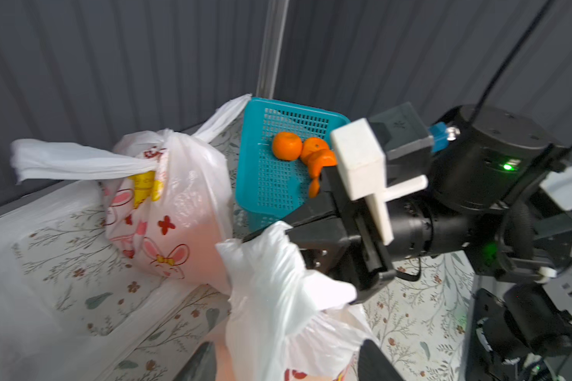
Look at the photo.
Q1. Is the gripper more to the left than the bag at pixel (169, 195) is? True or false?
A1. False.

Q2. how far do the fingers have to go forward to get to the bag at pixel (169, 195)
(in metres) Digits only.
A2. 0.249

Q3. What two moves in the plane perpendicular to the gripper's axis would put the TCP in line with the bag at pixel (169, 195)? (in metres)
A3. left by 0.153 and down by 0.053

